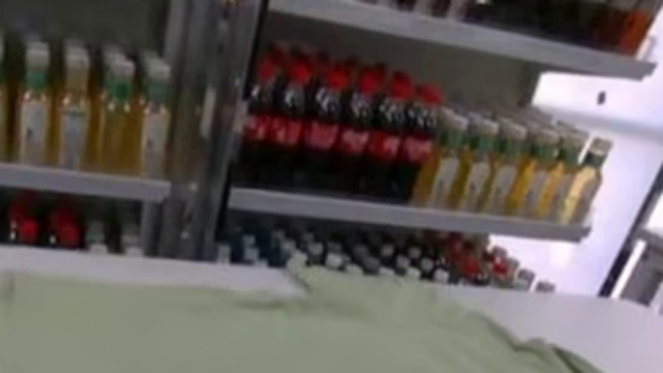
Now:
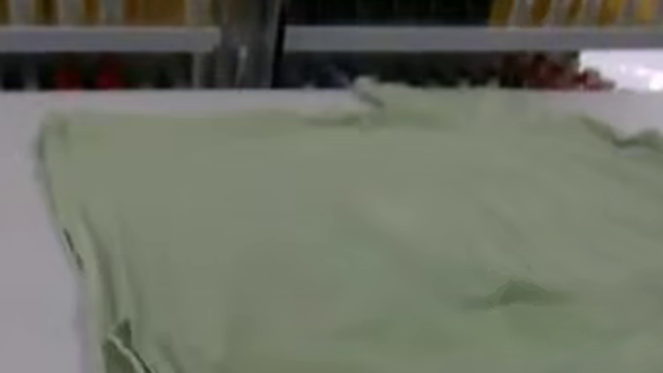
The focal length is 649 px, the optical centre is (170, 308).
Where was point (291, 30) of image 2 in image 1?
[235, 190]
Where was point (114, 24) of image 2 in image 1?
[72, 168]
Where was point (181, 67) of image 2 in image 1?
[131, 213]
